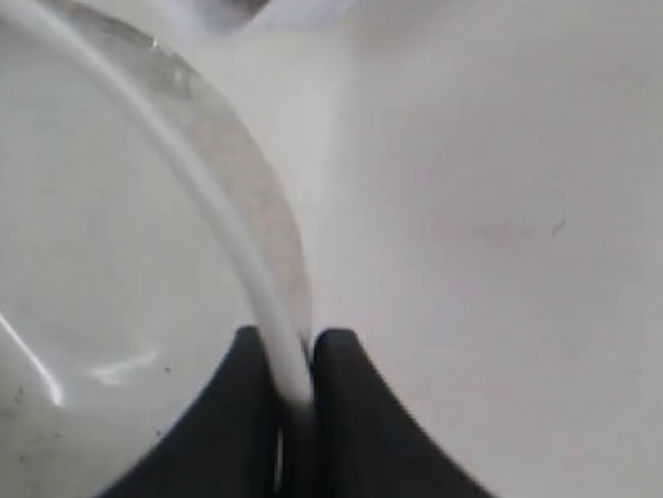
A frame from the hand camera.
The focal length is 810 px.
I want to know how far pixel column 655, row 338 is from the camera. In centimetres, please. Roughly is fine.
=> 30
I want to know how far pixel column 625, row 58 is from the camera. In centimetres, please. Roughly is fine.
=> 29
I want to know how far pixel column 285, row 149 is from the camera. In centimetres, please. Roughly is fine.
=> 33
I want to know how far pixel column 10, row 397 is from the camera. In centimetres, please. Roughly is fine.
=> 17
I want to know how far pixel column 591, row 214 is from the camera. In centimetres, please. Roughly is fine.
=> 30
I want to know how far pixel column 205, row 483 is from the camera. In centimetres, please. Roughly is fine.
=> 8
